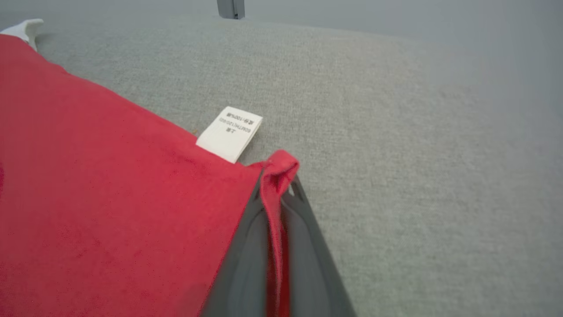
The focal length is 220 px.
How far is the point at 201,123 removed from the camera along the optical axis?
0.136 m

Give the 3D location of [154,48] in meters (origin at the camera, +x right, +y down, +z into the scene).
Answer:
(-0.113, -0.096, 0.189)

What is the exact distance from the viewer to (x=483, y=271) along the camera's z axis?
0.098m

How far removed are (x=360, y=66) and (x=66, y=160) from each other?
22.4cm

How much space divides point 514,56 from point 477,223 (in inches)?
25.42

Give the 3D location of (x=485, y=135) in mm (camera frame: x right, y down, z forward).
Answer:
(153, -15, 154)

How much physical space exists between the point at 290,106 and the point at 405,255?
111mm

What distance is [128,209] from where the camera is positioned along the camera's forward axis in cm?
10.1

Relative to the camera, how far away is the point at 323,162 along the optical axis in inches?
5.01

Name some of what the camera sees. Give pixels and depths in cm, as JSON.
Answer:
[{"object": "little rectangular white label", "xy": [229, 133], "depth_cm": 12.5}]

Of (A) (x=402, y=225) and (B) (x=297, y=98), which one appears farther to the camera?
(B) (x=297, y=98)

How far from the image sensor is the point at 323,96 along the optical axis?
16.3cm

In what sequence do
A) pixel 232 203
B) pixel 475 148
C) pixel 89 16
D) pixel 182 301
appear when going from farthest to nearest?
pixel 89 16 → pixel 475 148 → pixel 232 203 → pixel 182 301

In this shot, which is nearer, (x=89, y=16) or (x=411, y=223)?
(x=411, y=223)

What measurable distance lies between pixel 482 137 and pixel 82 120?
0.889 ft

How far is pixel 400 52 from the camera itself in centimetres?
22.2

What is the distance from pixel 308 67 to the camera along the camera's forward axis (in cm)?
18.6

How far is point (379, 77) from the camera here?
0.187 m
